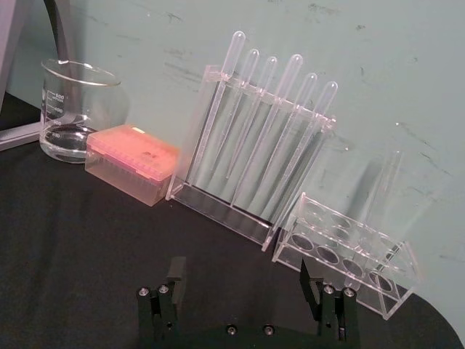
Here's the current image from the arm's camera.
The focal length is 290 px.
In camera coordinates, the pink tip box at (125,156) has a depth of 360 millimetres.
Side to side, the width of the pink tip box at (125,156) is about 118 millimetres.
